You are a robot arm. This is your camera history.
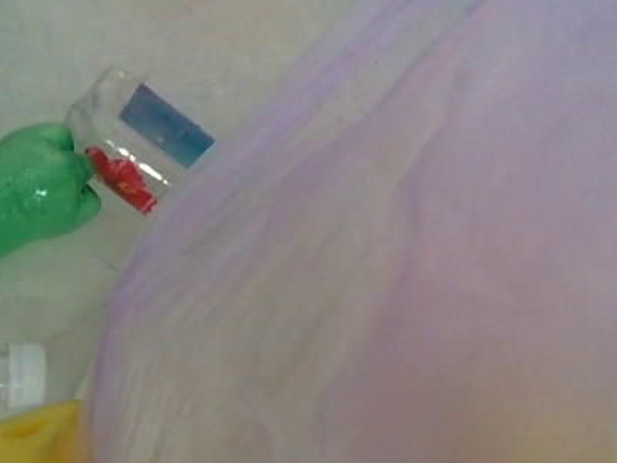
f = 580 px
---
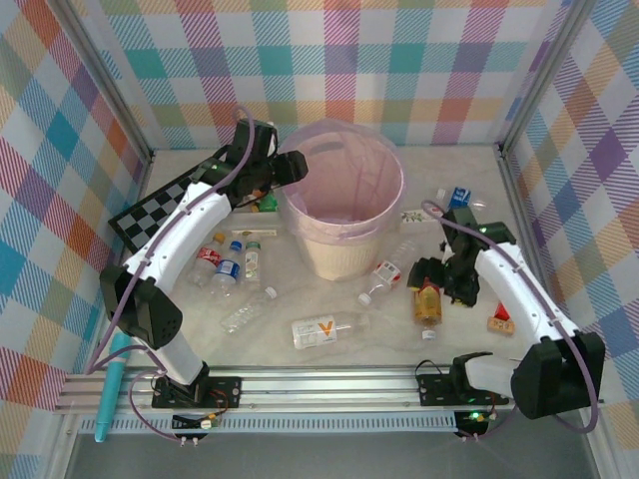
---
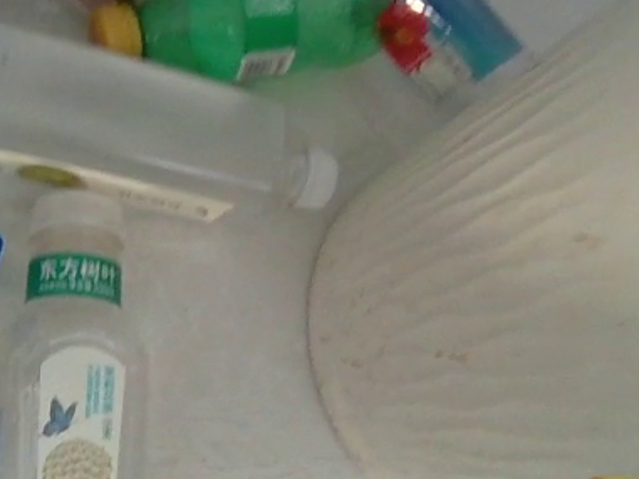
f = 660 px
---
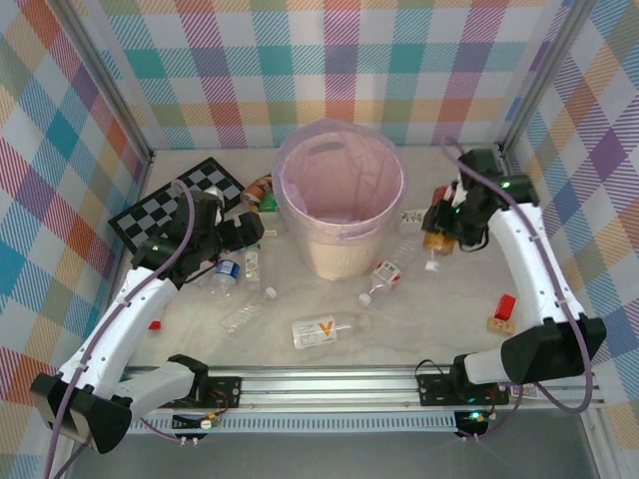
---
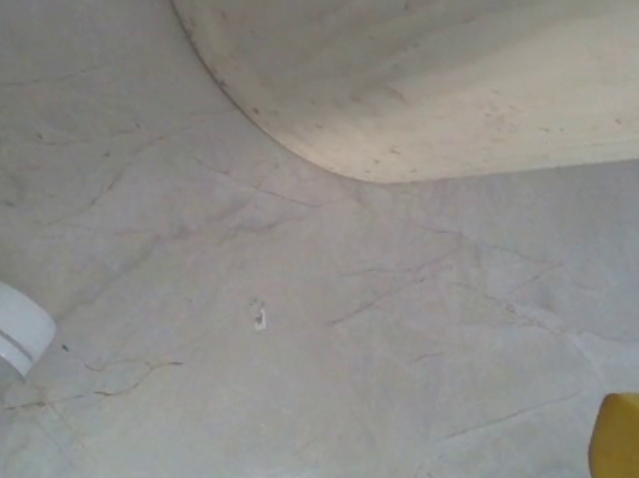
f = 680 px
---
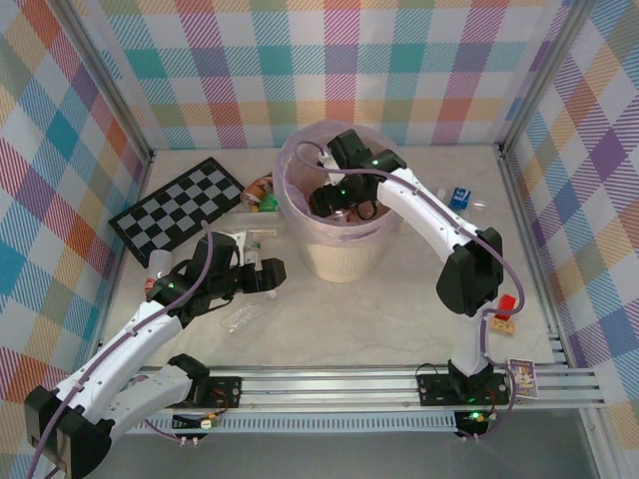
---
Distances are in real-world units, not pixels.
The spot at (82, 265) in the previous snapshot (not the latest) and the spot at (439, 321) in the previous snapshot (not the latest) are 0.17 m apart.
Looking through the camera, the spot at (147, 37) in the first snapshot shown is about 0.40 m away.
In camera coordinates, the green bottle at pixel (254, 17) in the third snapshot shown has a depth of 0.31 m.
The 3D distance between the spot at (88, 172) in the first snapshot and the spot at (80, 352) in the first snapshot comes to 0.10 m.
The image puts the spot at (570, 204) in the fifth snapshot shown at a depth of 0.39 m.
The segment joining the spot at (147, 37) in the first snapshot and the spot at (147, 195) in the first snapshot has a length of 0.13 m.
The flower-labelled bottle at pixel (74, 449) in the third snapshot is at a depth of 0.22 m.
